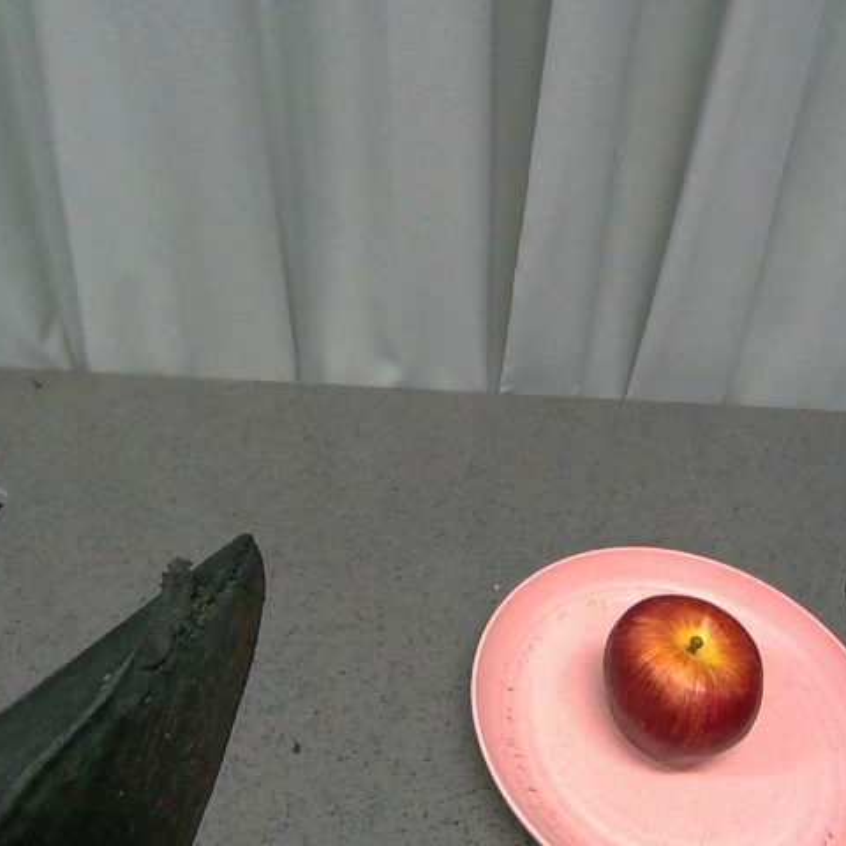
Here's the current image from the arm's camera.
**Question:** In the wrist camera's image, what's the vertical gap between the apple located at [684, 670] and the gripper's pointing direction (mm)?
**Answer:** Down 201 mm.

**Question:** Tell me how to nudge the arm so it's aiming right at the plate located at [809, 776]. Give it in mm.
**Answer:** Right 162 mm; down 274 mm.

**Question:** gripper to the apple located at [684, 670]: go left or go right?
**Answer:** Right.

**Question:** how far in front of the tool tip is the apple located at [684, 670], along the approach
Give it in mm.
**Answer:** 156 mm.

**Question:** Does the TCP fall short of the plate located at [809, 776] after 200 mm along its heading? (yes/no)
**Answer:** No.

